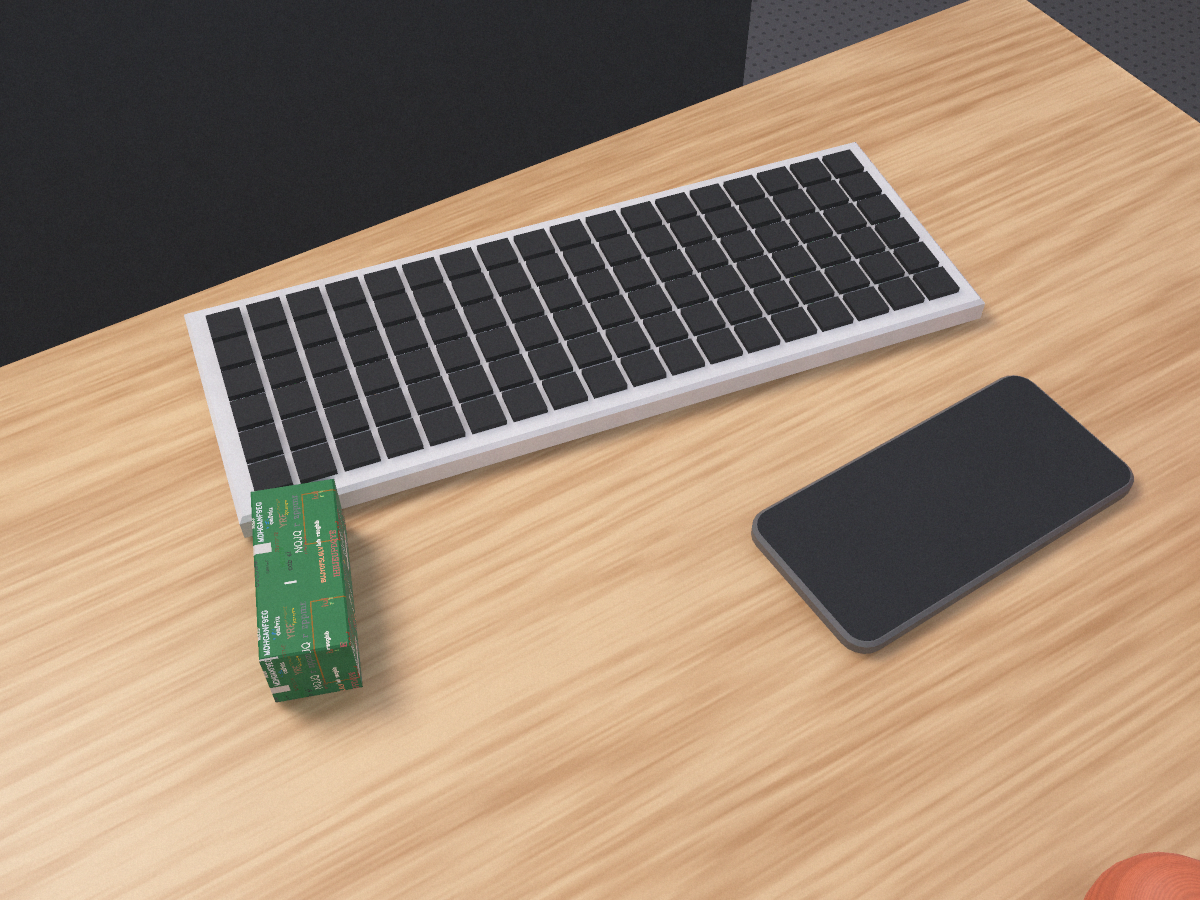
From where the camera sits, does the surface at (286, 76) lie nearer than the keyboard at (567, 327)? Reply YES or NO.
NO

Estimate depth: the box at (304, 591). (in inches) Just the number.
20

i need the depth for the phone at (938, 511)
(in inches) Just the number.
22

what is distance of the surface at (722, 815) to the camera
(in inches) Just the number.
19

